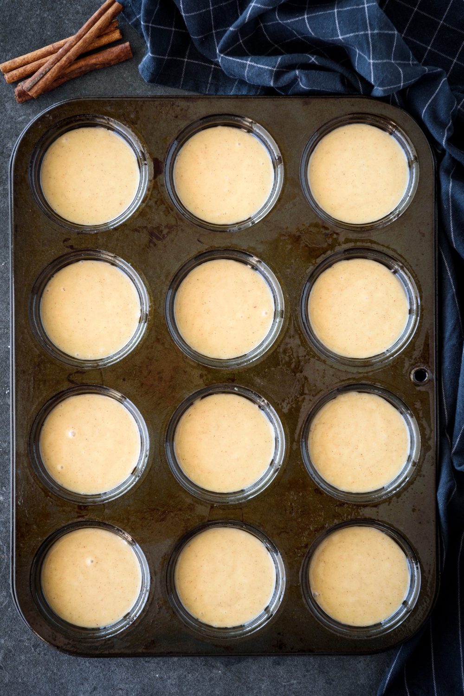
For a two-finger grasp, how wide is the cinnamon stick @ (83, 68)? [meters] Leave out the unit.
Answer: 0.010
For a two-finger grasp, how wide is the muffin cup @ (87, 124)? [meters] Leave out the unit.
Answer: 0.073
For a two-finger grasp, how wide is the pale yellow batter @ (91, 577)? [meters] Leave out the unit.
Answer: 0.063
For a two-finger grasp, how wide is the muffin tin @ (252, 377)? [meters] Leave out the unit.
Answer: 0.259
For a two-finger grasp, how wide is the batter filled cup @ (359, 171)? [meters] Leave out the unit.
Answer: 0.074
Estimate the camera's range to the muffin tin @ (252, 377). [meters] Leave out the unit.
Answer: 0.437
